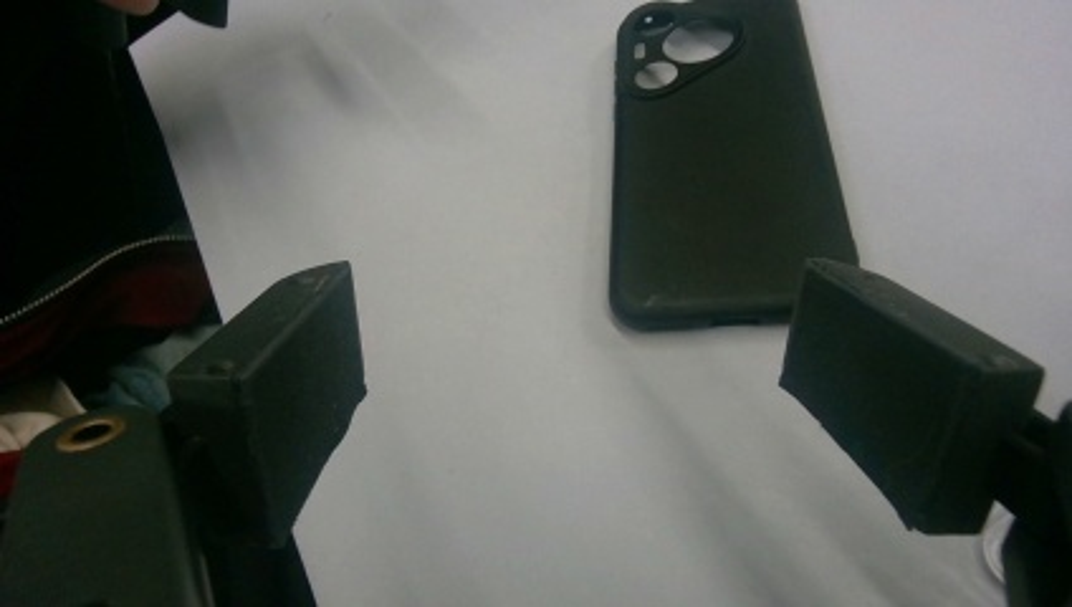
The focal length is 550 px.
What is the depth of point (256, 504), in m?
0.069
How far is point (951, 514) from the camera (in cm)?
7.3
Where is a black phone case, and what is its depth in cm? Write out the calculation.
Pixel: (726, 190)
Opposite edges: (615, 164), (833, 164)
Size in pixels = 833 - 615 = 218 px
True size ~ 7.5 cm
Distance = focal length * true size / size in pixels = 550 * 7.5 / 218 = 18.9 cm
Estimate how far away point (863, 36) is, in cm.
22.2
